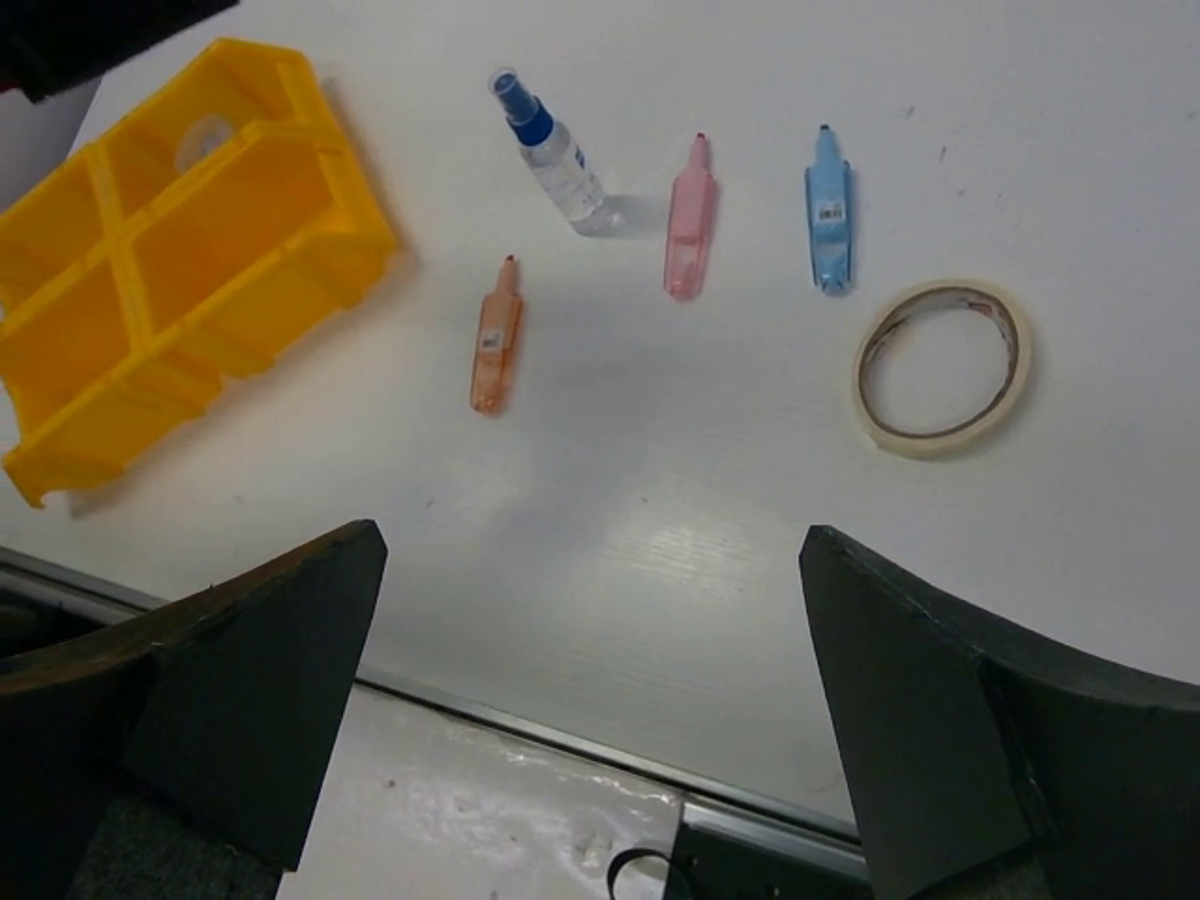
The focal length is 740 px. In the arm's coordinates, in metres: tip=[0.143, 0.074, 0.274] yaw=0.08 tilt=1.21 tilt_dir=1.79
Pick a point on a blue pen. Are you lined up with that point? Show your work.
Blue pen: pixel (827, 179)
Where the gripper would land if lowered vertically: (784, 627)
Error right in the picture ≈ 0.044 m
Error up in the picture ≈ 0.254 m
Picture right, in the arm's axes = (cos(yaw), sin(yaw)) = (cos(0.08), sin(0.08)) = (0.997, 0.080)
Picture up, in the arm's axes = (-sin(yaw), cos(yaw)) = (-0.080, 0.997)
Move = error right · picture right + error up · picture up = 0.044 · (0.997, 0.080) + 0.254 · (-0.080, 0.997) = (0.024, 0.257) m
Goal = tip + move = (0.143, 0.074) + (0.024, 0.257) = (0.167, 0.331) m
Distance to move = √(0.024² + 0.257²) = 0.258 m
Lined up (within 0.02 m)? 0.258 ≥ 0.02, so no
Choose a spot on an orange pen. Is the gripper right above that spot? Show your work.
Orange pen: pixel (501, 314)
Where the gripper would land if lowered vertically: (784, 627)
Error right in the picture ≈ -0.169 m
Error up in the picture ≈ 0.203 m
Picture right, in the arm's axes = (cos(yaw), sin(yaw)) = (cos(0.08), sin(0.08)) = (0.997, 0.080)
Picture up, in the arm's axes = (-sin(yaw), cos(yaw)) = (-0.080, 0.997)
Move = error right · picture right + error up · picture up = -0.169 · (0.997, 0.080) + 0.203 · (-0.080, 0.997) = (-0.185, 0.189) m
Goal = tip + move = (0.143, 0.074) + (-0.185, 0.189) = (-0.042, 0.263) m
Distance to move = √((-0.185)² + 0.189²) = 0.264 m
Lined up (within 0.02 m)? 0.264 ≥ 0.02, so no
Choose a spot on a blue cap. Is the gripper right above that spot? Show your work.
Blue cap: pixel (531, 122)
Where the gripper would land if lowered vertically: (784, 627)
Error right in the picture ≈ -0.103 m
Error up in the picture ≈ 0.263 m
Picture right, in the arm's axes = (cos(yaw), sin(yaw)) = (cos(0.08), sin(0.08)) = (0.997, 0.080)
Picture up, in the arm's axes = (-sin(yaw), cos(yaw)) = (-0.080, 0.997)
Move = error right · picture right + error up · picture up = -0.103 · (0.997, 0.080) + 0.263 · (-0.080, 0.997) = (-0.124, 0.254) m
Goal = tip + move = (0.143, 0.074) + (-0.124, 0.254) = (0.019, 0.328) m
Distance to move = √((-0.124)² + 0.254²) = 0.283 m
Lined up (within 0.02 m)? 0.283 ≥ 0.02, so no
